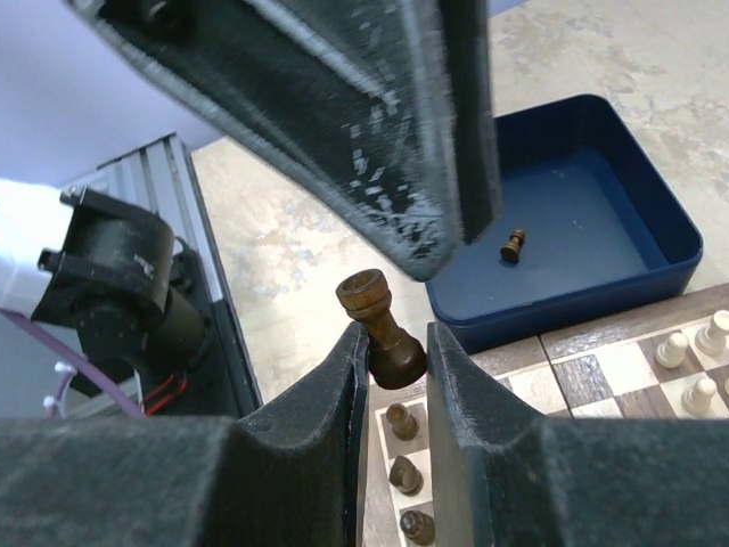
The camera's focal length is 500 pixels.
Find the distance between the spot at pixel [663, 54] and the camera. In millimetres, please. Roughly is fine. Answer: 487
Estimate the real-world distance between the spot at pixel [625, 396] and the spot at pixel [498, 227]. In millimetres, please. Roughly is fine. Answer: 176
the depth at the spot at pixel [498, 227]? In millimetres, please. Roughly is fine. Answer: 417
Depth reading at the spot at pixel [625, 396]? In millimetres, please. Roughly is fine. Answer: 293
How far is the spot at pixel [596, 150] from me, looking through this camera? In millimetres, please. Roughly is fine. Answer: 429
